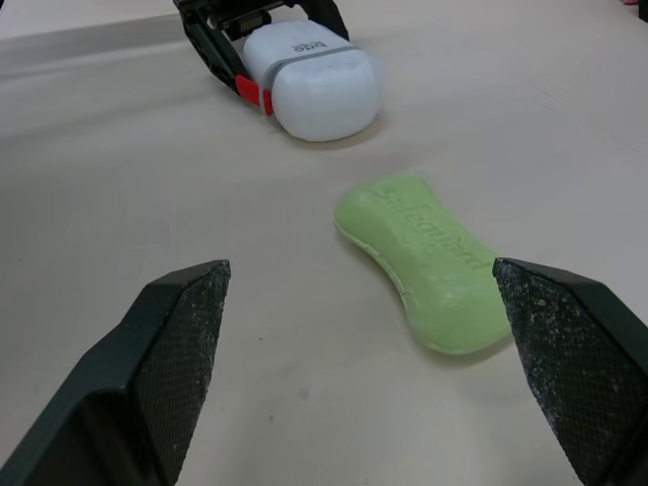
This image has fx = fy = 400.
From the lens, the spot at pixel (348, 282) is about 172 mm away.
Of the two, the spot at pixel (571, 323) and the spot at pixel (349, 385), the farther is the spot at pixel (349, 385).
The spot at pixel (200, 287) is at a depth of 83 mm.
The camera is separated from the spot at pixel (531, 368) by 86 mm.
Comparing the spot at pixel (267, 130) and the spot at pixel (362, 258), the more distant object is the spot at pixel (267, 130).
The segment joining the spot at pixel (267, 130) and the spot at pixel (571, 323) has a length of 232 mm.
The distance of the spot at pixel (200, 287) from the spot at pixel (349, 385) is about 73 mm.
